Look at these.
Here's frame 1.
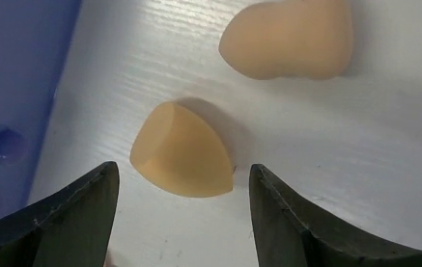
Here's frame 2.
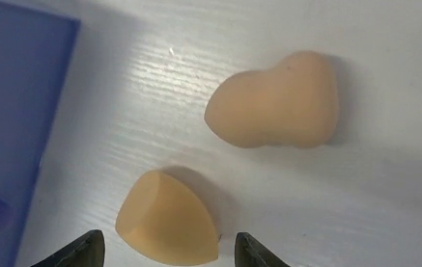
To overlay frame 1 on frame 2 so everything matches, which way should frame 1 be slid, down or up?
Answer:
Down.
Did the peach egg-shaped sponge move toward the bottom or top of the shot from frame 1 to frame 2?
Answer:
Bottom.
